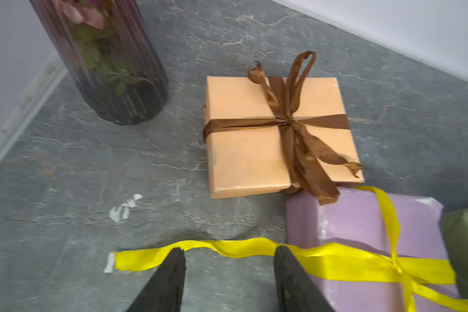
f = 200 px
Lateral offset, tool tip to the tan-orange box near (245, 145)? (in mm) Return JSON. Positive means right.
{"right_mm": 22}
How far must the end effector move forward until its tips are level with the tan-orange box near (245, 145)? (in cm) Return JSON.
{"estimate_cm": 12.7}
